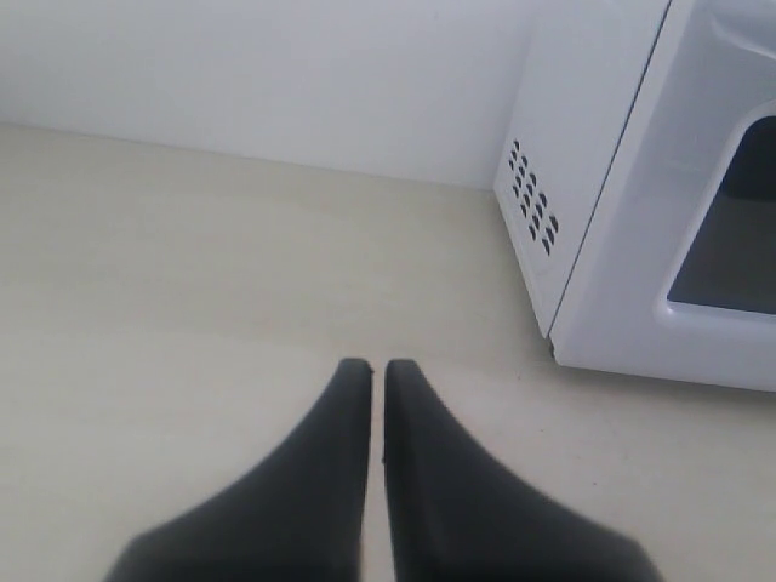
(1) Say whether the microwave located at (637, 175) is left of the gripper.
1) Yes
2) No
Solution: 2
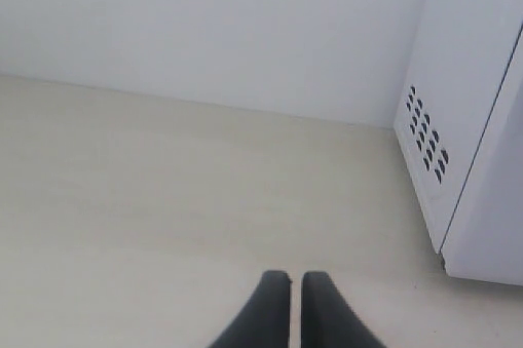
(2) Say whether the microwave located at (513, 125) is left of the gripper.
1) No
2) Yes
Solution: 1
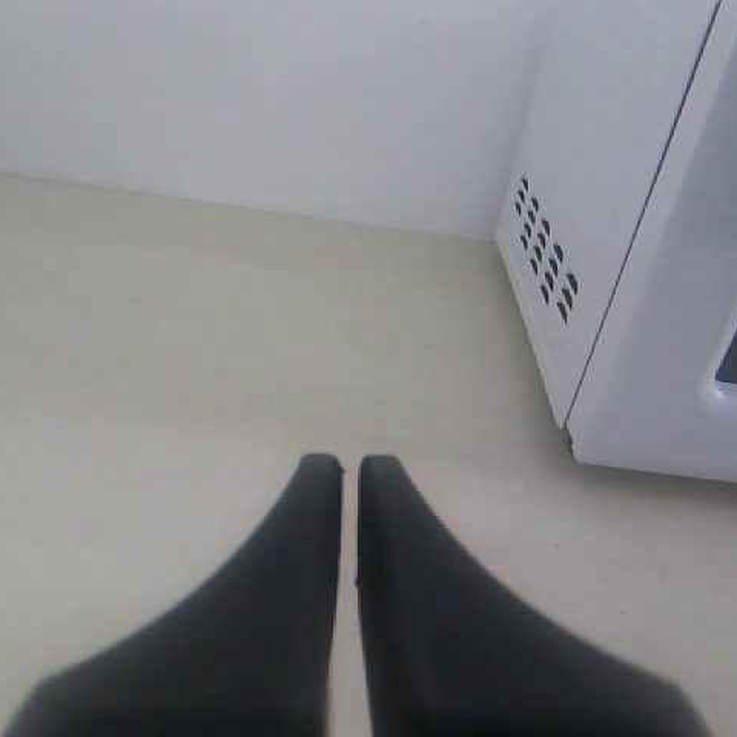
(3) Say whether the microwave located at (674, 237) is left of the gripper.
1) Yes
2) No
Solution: 2
